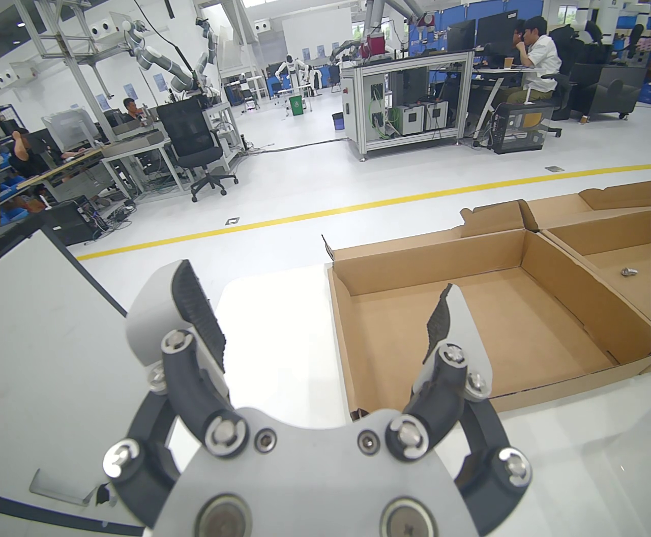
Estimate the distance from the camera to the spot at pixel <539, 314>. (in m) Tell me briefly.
Close to 0.32 metres.
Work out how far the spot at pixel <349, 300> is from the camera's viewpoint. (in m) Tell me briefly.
Approximately 0.38 metres.
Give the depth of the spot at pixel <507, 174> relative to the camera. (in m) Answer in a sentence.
It's about 2.18 metres away.
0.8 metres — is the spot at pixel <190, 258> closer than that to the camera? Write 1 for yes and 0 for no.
0
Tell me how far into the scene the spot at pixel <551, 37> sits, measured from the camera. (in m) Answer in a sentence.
It's roughly 2.19 metres from the lens.
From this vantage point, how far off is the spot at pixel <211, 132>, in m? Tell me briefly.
3.00 metres or so.
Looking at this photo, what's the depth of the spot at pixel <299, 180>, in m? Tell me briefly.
About 2.89 metres from the camera.
